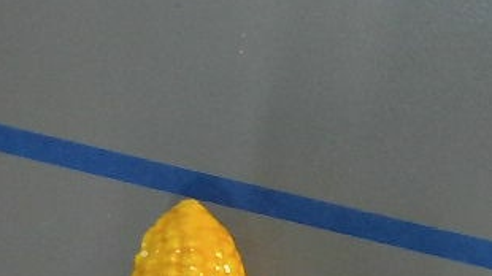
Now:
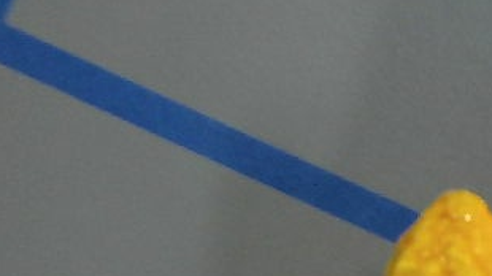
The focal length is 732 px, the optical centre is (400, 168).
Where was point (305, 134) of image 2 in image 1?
out of view
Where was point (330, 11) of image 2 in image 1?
out of view
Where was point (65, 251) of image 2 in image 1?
out of view
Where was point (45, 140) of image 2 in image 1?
out of view
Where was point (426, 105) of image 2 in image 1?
out of view
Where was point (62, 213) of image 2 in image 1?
out of view
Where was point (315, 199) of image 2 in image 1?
out of view
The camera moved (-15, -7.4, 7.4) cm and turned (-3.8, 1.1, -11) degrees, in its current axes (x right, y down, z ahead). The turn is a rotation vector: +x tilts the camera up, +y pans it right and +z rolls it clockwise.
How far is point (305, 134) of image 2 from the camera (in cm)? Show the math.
Same point in image 1: out of view, so can't triangulate
Estimated depth ≈ 19.1 cm
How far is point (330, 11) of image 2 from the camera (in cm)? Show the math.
Same point in image 1: out of view, so can't triangulate
Estimated depth ≈ 19.0 cm
